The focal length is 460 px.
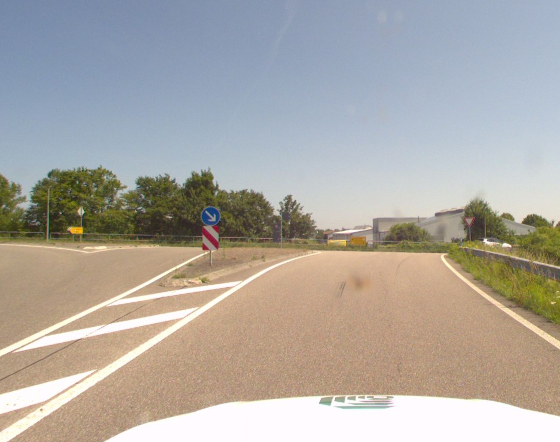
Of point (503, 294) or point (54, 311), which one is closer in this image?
point (54, 311)

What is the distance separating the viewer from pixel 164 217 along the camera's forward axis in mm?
54930

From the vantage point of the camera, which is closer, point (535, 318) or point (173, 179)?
point (535, 318)

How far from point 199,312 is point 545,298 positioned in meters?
6.08

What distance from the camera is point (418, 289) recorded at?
1042 centimetres

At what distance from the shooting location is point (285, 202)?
57.4 meters

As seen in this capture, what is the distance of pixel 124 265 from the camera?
17.5m

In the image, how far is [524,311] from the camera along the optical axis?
7562 mm

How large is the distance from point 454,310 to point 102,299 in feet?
22.8

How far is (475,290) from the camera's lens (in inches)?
408

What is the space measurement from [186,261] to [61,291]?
683 centimetres

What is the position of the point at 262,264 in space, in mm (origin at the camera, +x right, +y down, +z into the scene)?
(-502, 1578, 17099)

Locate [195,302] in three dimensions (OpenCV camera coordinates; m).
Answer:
(-1.52, 1.55, 9.12)

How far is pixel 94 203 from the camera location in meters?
56.0

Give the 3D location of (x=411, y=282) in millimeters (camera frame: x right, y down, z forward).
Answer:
(3552, 1611, 11768)

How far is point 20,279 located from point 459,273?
13.1 m

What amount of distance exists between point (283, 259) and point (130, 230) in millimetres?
38679

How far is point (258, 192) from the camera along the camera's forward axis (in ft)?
188

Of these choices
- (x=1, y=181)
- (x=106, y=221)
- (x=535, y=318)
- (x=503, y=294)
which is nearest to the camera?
(x=535, y=318)

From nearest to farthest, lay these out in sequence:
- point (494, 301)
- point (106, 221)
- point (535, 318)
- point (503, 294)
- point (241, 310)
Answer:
point (535, 318) < point (241, 310) < point (494, 301) < point (503, 294) < point (106, 221)

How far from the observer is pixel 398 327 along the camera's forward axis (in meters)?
6.59

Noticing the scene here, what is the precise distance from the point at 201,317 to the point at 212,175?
50619mm
